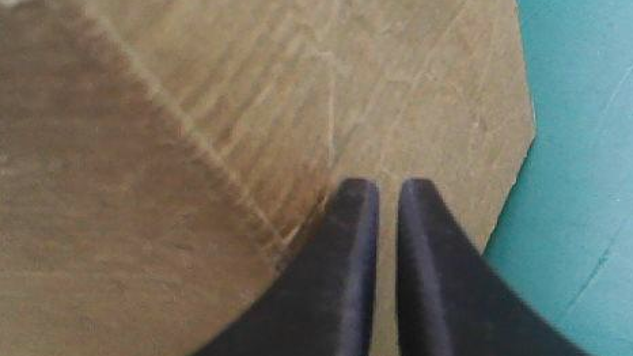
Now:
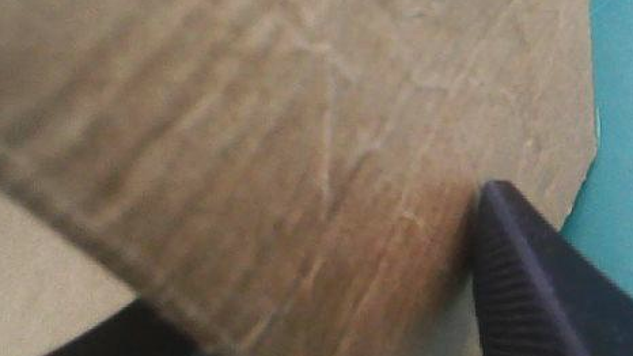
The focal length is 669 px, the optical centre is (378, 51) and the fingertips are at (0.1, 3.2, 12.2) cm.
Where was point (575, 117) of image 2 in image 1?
[513, 105]
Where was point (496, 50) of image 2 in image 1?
[445, 54]
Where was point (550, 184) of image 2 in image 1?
[496, 158]
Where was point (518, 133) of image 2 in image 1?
[466, 117]
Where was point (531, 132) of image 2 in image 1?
[477, 116]
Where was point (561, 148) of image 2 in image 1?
[503, 129]
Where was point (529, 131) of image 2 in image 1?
[475, 115]
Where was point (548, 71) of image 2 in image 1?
[487, 68]
